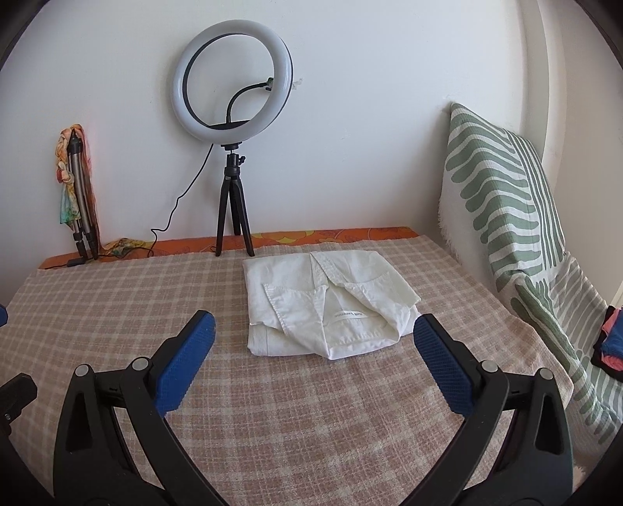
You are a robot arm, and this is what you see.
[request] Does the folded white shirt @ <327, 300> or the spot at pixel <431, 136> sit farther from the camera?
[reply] spot at pixel <431, 136>
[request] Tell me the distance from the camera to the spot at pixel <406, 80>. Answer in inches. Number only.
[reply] 18.6
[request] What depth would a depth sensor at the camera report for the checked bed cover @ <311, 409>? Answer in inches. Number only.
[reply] 8.7
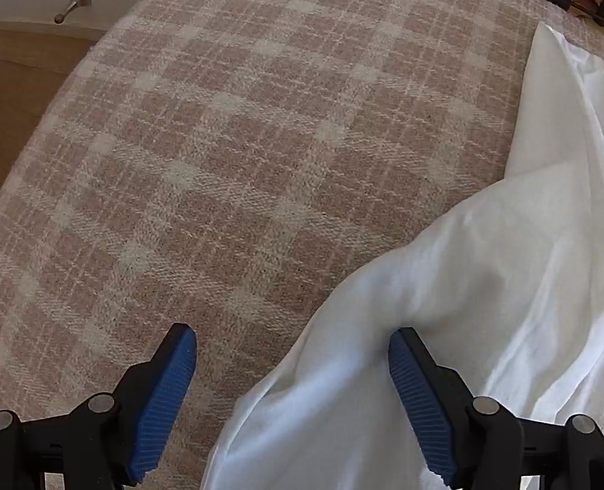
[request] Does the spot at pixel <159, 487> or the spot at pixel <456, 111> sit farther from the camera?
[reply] spot at pixel <456, 111>
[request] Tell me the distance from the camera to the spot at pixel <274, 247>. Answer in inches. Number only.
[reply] 5.4
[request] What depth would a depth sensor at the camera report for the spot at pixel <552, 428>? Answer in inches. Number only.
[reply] 2.7
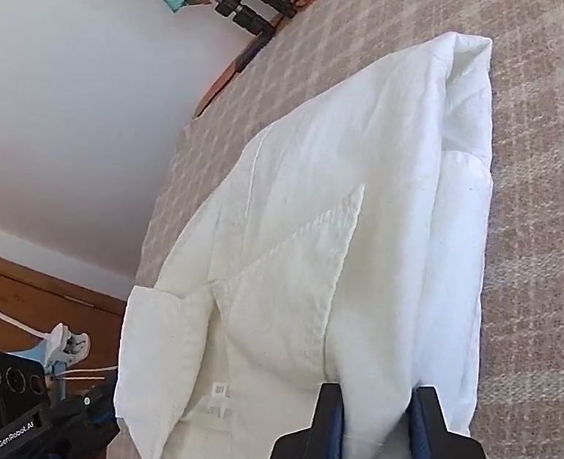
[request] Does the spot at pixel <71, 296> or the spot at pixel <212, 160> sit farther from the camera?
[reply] spot at pixel <71, 296>
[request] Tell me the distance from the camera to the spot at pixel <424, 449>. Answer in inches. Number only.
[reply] 3.4
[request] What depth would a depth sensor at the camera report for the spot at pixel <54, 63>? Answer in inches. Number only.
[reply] 27.6
